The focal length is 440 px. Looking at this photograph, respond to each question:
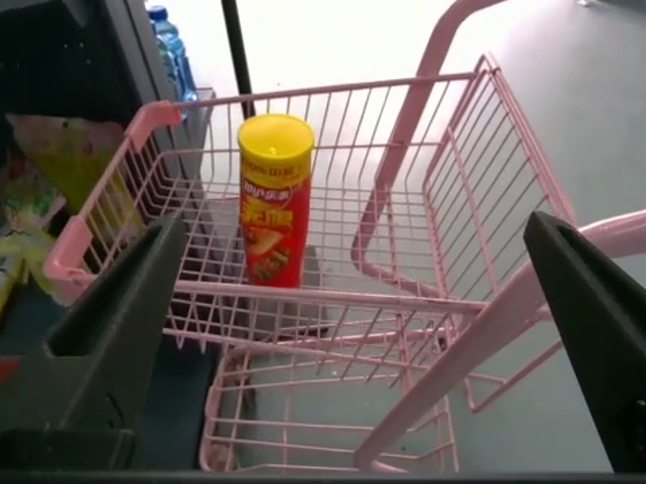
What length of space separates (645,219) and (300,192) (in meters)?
0.254

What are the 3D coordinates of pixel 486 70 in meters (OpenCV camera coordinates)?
(0.192, -0.201, 0.521)

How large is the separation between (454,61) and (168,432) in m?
1.933

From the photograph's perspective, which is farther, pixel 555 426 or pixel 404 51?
pixel 404 51

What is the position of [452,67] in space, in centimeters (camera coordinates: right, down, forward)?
(58.9, -79.0, 201.7)

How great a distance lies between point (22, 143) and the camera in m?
0.589

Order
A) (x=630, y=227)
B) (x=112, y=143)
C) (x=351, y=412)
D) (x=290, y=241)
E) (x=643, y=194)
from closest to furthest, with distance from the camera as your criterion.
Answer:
1. (x=630, y=227)
2. (x=290, y=241)
3. (x=112, y=143)
4. (x=351, y=412)
5. (x=643, y=194)

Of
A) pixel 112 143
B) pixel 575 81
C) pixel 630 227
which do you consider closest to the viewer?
pixel 630 227

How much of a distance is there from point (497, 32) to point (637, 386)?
249.7 cm

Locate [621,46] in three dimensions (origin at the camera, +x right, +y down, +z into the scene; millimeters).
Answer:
(1358, -893, 2029)

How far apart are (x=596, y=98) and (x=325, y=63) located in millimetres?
1159

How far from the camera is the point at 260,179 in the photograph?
1.246 ft

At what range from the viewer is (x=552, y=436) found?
994 millimetres

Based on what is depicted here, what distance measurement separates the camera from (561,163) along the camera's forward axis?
154.3 cm

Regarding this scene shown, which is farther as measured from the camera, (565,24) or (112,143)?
(565,24)

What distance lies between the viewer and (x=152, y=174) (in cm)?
58.7

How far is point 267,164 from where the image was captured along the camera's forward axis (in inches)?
14.36

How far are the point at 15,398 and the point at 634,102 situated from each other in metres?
2.173

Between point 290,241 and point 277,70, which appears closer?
point 290,241

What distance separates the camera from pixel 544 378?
107.5cm

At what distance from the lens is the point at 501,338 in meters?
0.299

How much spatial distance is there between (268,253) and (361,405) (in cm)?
64.5

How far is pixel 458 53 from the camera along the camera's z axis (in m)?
2.098
